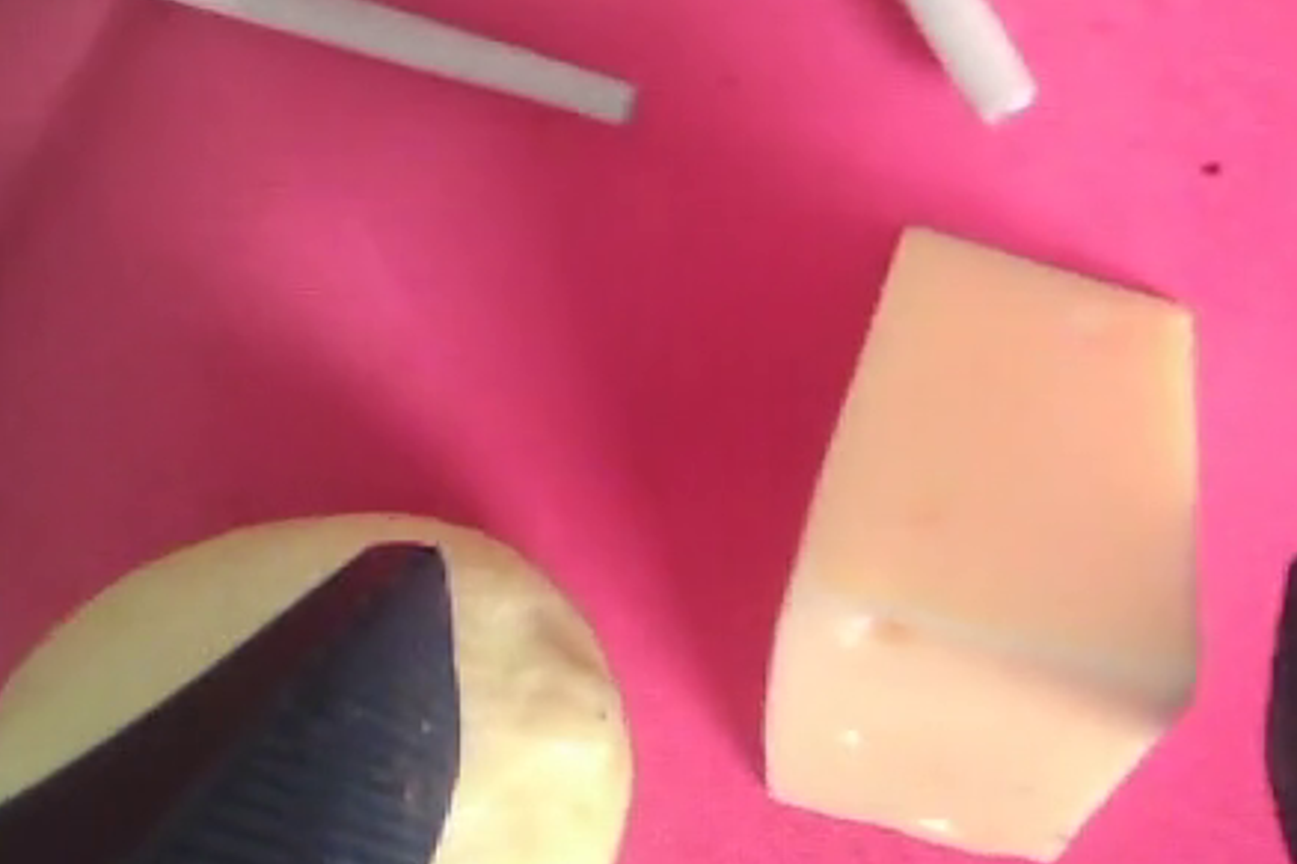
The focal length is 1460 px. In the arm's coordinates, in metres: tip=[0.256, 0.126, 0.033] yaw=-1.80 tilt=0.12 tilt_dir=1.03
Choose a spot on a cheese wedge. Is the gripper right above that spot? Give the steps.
Cheese wedge: pixel (998, 524)
Spot straight below the gripper: (878, 648)
Error right in the image ≈ 0.009 m
Error up in the image ≈ 0.008 m
Image right, in the arm's axes = (cos(yaw), sin(yaw)) = (cos(-1.80), sin(-1.80)) = (-0.227, -0.974)
Image up, in the arm's axes = (-sin(yaw), cos(yaw)) = (0.974, -0.227)
Move = error right · image right + error up · image up = 0.009 · (-0.227, -0.974) + 0.008 · (0.974, -0.227) = (0.006, -0.011) m
New position = tip + move = (0.256, 0.126) + (0.006, -0.011) = (0.262, 0.115) m
Distance to move = √(0.006² + (-0.011)²) = 0.013 m
Lined up (within 0.02 m)? 0.013 < 0.02, so yes
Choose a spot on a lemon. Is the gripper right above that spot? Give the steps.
Lemon: pixel (535, 758)
Spot straight below the gripper: (878, 648)
Error right in the image ≈ -0.032 m
Error up in the image ≈ -0.021 m
Image right, in the arm's axes = (cos(yaw), sin(yaw)) = (cos(-1.80), sin(-1.80)) = (-0.227, -0.974)
Image up, in the arm's axes = (-sin(yaw), cos(yaw)) = (0.974, -0.227)
Move = error right · image right + error up · image up = -0.032 · (-0.227, -0.974) + (-0.021) · (0.974, -0.227) = (-0.013, 0.036) m
New position = tip + move = (0.256, 0.126) + (-0.013, 0.036) = (0.243, 0.162) m
Distance to move = √((-0.013)² + 0.036²) = 0.038 m
Lined up (within 0.02 m)? 0.038 ≥ 0.02, so no
